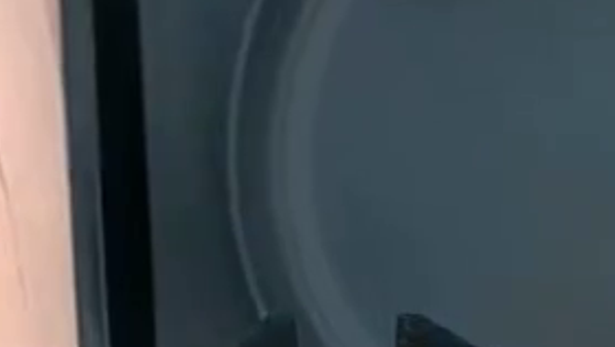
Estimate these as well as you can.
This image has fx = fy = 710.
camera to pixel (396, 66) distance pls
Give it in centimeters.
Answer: About 24.7 centimeters.
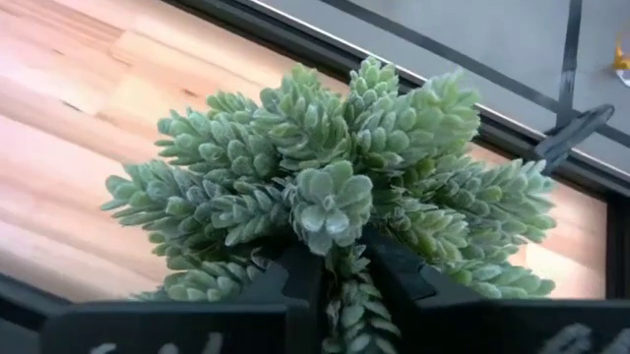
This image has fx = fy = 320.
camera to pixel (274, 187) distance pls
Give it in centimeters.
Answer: About 9.2 centimeters.
